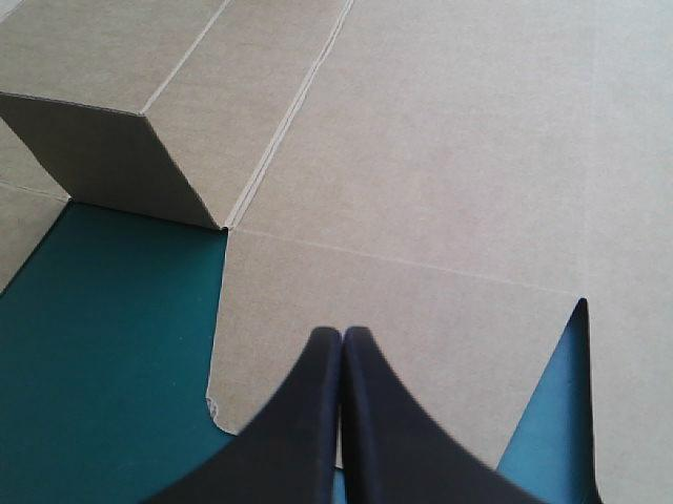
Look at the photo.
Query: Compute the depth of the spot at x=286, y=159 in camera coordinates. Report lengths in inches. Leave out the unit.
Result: 12.5
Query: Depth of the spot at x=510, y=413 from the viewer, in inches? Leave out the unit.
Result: 8.7
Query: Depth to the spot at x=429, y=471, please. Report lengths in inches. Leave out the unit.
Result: 2.6
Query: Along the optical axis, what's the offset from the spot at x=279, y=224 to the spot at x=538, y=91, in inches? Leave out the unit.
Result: 2.0
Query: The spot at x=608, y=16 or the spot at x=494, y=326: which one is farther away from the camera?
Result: spot at x=608, y=16
